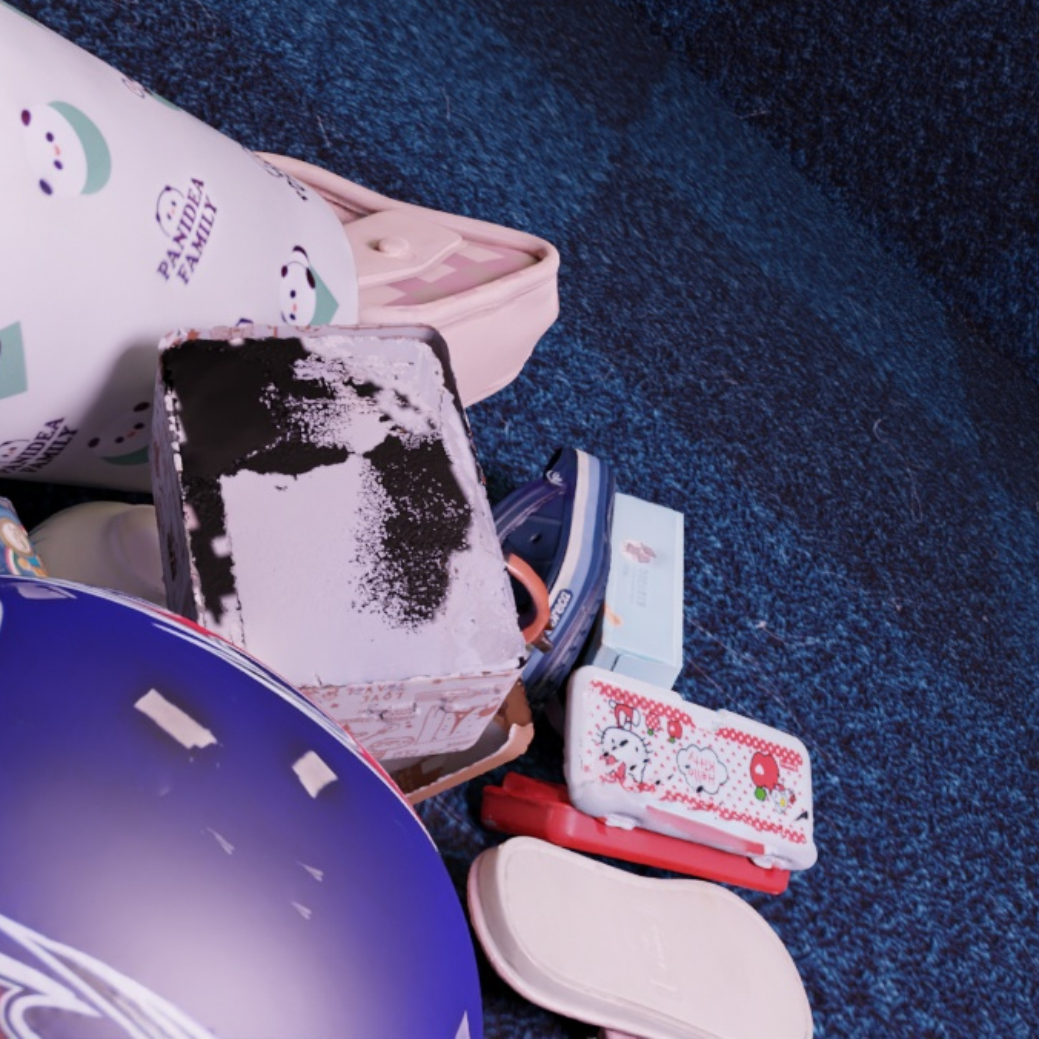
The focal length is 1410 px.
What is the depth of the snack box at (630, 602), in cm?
89.0
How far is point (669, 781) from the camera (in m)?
0.76
